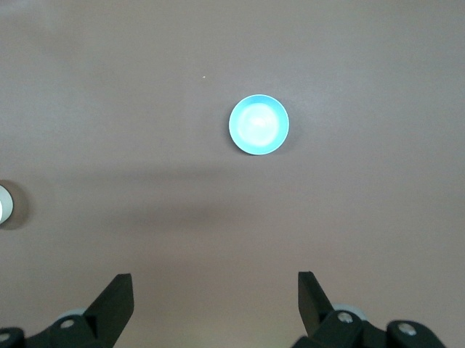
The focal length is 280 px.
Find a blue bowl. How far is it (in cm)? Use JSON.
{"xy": [259, 119], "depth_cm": 59.3}
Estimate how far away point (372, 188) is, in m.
0.61
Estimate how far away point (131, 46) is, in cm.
58.6
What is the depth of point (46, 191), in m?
0.64
